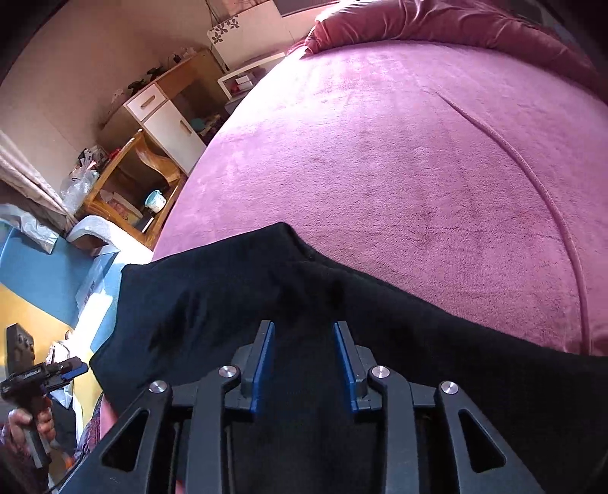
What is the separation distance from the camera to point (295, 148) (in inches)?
11.66

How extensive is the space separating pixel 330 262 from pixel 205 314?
134 mm

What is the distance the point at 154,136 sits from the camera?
971 millimetres

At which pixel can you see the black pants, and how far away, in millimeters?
(236,303), 210 millimeters

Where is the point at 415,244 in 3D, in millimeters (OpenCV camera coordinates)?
(92, -17, 176)

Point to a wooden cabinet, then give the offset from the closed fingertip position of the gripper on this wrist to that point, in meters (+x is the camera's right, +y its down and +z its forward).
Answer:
[159,125], offset (-0.818, -0.832, 0.849)

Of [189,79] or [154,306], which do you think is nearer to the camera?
[154,306]

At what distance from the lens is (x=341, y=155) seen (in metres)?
0.254

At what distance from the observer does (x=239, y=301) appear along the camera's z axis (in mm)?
210

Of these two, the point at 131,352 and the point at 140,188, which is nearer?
the point at 131,352

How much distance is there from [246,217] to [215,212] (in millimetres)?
63

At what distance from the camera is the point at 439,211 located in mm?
178

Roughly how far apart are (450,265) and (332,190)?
0.453 feet

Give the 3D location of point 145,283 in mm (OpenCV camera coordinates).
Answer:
(-212, 25, 265)

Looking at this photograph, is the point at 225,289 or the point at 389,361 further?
the point at 225,289

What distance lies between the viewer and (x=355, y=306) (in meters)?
0.173

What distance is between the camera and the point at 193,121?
137.2 centimetres

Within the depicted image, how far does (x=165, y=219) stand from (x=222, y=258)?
3.505ft

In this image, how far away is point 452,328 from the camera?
0.440ft
